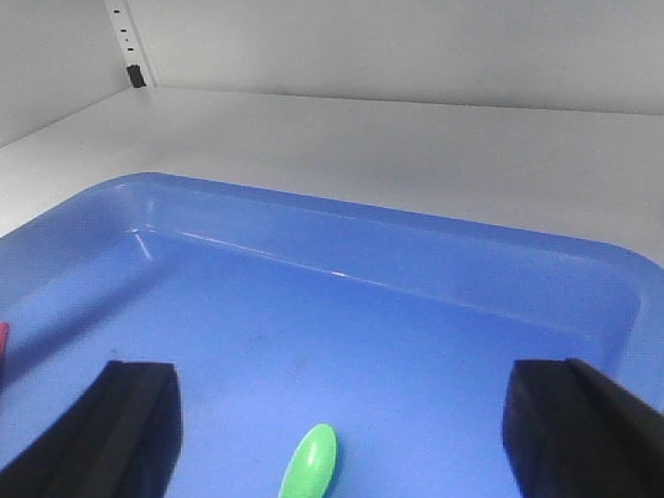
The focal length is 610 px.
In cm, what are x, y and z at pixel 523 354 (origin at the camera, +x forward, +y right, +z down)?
(23.5, 7.4, 4.1)

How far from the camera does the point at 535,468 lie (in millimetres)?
91

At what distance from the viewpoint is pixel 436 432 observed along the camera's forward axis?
21.3cm

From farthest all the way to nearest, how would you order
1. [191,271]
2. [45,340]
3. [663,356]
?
[191,271], [45,340], [663,356]

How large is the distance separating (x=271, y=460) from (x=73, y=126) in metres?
0.487

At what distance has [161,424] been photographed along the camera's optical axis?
0.095 m

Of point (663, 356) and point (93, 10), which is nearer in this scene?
point (663, 356)

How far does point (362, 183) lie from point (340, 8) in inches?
7.13

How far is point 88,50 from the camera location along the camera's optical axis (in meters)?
0.636

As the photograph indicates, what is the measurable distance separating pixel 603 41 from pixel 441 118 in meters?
0.117

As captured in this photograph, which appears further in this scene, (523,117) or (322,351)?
(523,117)

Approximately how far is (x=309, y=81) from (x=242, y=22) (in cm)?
8.1

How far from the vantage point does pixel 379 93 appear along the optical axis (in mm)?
510

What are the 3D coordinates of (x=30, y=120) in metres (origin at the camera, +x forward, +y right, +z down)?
(0.604, -0.292, -0.125)

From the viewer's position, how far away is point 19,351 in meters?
0.300

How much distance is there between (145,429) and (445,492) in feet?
0.440

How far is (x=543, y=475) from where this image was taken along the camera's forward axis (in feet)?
0.288

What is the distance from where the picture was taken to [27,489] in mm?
73

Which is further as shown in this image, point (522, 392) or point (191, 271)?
point (191, 271)

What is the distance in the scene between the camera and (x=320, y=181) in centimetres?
40.0

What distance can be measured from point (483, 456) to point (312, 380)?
7.3 cm

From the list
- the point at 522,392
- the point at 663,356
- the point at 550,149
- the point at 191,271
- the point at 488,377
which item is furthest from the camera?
the point at 550,149

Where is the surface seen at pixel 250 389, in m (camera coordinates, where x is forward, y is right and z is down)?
(0.247, -0.032, 0.056)
